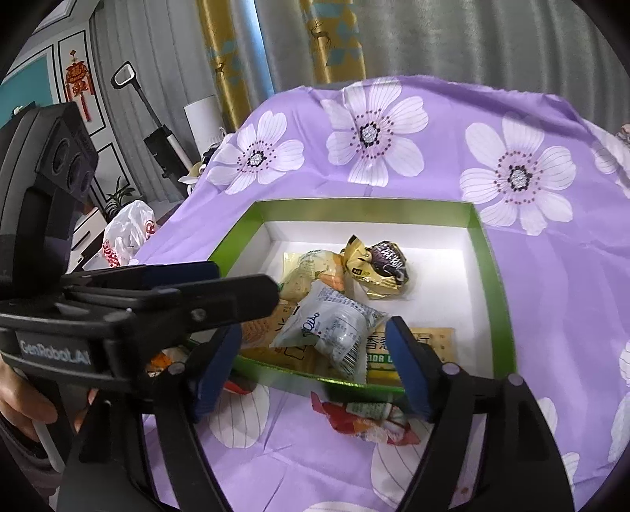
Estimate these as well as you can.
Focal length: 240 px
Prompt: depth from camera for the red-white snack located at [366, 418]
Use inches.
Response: It's roughly 4.8 in from the lens.

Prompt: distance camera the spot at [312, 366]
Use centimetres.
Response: It's about 18.4 cm away.

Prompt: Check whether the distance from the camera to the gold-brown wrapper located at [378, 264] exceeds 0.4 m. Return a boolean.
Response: False

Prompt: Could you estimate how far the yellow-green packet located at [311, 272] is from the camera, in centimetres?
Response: About 24.0 cm.

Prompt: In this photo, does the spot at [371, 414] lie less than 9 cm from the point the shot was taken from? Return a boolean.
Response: False

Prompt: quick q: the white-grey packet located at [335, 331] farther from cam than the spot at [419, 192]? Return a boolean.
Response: False

